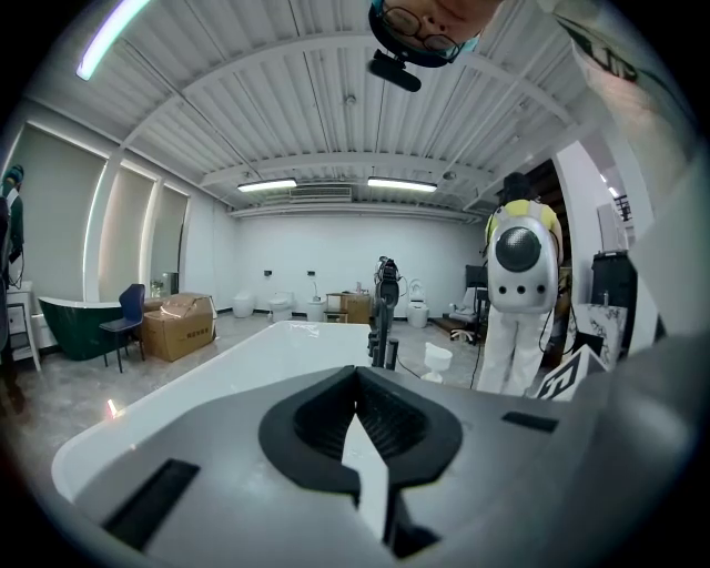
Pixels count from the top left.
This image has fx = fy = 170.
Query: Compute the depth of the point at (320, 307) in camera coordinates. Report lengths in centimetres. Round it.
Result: In camera coordinates, the point at (320, 307) has a depth of 332 centimetres.
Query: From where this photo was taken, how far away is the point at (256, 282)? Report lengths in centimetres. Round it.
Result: The point at (256, 282) has a depth from the camera of 409 centimetres.
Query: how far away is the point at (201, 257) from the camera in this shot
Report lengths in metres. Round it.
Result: The z-distance from the camera to the point at (201, 257) is 2.99 metres.
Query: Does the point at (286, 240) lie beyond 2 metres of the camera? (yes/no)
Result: Yes
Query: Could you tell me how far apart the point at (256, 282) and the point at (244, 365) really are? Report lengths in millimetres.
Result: The estimated distance from the point at (244, 365) to the point at (256, 282) is 3931 millimetres.
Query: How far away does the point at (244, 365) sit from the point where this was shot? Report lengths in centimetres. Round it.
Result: The estimated depth of the point at (244, 365) from the camera is 73 centimetres.
